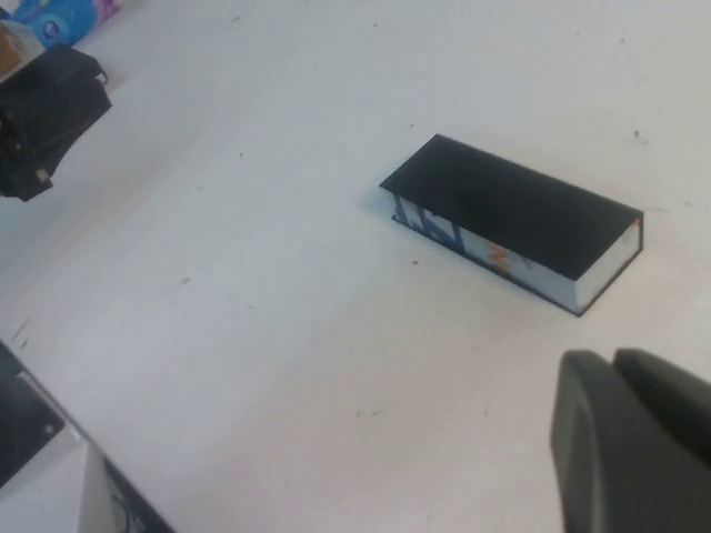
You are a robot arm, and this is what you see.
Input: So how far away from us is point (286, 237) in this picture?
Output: 54.6 centimeters
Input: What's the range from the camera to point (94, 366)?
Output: 52.0 centimeters
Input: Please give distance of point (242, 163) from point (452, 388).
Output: 32.5 centimeters
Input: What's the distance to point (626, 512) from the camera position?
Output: 5.9 centimeters
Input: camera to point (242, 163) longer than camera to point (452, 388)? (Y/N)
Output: Y
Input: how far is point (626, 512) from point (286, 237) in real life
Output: 49.7 centimeters
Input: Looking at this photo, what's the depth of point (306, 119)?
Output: 64.7 centimeters
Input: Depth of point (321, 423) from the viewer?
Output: 42.3 centimeters
